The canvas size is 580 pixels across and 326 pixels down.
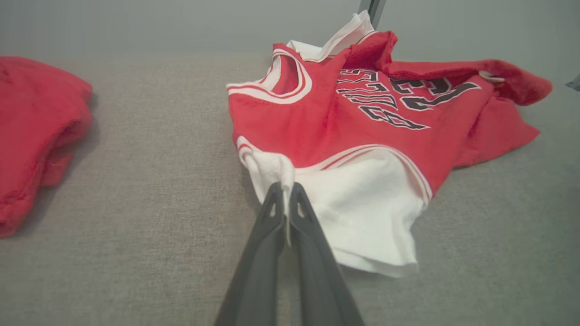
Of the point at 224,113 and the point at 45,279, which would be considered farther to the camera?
the point at 224,113

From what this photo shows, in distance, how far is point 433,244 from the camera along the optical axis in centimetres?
15.4

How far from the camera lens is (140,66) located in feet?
0.938

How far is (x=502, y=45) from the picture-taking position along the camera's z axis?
705 mm

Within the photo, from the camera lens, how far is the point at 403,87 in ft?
0.895

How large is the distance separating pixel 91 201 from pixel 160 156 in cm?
5.4

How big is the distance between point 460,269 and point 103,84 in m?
0.378

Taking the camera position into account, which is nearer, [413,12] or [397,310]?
[397,310]

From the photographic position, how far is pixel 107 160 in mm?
170

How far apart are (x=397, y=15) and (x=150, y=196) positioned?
0.759 metres

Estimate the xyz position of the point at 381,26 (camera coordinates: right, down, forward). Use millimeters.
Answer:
(260, -416, 629)

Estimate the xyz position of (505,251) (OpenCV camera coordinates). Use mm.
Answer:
(156, 58, 155)

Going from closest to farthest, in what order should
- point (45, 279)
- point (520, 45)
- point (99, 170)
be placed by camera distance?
point (45, 279), point (99, 170), point (520, 45)

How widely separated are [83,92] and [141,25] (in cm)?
45.7

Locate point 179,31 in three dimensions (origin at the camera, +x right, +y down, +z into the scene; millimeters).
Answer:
(-277, -352, 547)

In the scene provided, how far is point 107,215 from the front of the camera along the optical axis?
0.143 metres

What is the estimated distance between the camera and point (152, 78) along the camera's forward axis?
263mm

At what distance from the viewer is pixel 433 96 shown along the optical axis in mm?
257

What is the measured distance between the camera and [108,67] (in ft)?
0.921

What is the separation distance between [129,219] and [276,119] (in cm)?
12.5

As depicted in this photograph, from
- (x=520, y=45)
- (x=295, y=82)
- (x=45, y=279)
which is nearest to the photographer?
(x=45, y=279)

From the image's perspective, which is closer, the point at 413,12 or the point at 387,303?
the point at 387,303

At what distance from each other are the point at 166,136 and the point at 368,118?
184 millimetres
